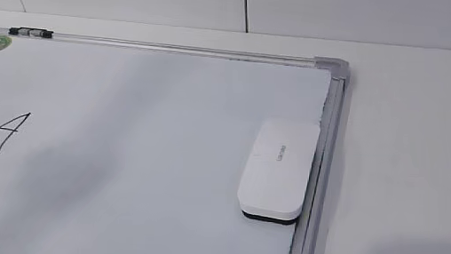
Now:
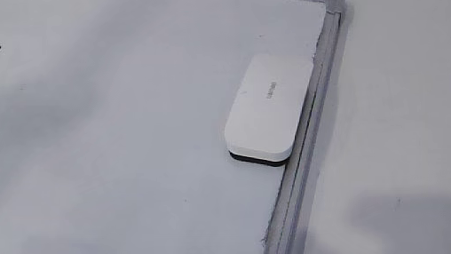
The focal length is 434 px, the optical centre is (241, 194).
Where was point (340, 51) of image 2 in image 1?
[345, 115]
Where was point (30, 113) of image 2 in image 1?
[56, 175]
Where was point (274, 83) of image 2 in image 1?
[284, 147]
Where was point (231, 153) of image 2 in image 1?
[244, 212]
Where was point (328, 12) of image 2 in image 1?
[333, 79]
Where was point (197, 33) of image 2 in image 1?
[211, 99]
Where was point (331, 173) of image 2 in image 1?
[340, 231]
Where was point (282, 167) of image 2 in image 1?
[293, 225]
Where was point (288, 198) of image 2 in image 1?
out of view
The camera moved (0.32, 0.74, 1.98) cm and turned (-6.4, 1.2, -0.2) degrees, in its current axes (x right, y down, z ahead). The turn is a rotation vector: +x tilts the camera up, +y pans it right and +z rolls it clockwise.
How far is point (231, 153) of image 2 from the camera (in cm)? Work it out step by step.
Match in image 1: (244, 212)
Lens distortion: small
Corrected for the turn = (244, 212) rotated by (6.4, -1.2, 0.2) degrees = (235, 163)
Parallax in y = 163 - 153 = 10 px
Pixels from centre = 163 - 194 = -31 px
Depth = (focal length · move down - pixels from centre · move ahead) / parallax = (434 · 0.74 - (-31) · 1.98) / 10 = (321.16 - (-61.38)) / 10 = 382.54 / 10 = 38.3 cm
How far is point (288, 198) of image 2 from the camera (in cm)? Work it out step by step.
Match in image 1: out of view, so can't triangulate
Depth ≈ 35.9 cm
